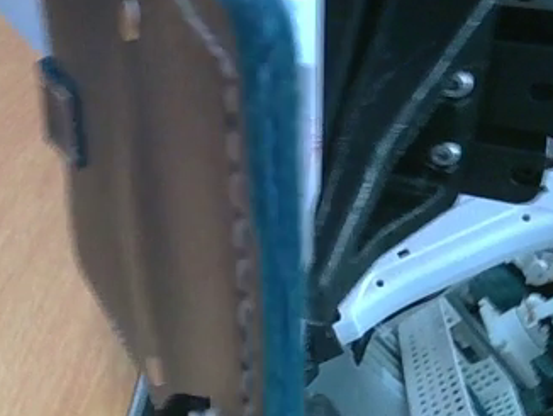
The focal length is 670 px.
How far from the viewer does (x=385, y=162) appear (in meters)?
0.13

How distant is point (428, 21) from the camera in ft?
0.47

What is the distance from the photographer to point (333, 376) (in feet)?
2.52

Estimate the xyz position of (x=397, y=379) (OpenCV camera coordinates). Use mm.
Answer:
(164, 232, 914)

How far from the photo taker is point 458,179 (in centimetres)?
17.2

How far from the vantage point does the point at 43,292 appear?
0.48 meters

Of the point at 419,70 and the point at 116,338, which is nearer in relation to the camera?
the point at 419,70

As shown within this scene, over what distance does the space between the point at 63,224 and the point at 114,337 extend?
10.4cm

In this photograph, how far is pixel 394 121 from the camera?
0.442 ft

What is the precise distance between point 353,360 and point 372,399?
0.05 metres

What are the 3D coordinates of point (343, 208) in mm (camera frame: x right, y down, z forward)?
(13, 0, 128)

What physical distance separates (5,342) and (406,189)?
343 millimetres

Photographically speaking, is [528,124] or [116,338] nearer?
[528,124]

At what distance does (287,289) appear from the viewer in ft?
0.22

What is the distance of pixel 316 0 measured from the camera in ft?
0.49

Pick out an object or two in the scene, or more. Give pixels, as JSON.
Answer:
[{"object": "holder", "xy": [216, 182]}]

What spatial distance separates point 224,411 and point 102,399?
0.42 m

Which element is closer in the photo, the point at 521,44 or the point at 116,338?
the point at 521,44
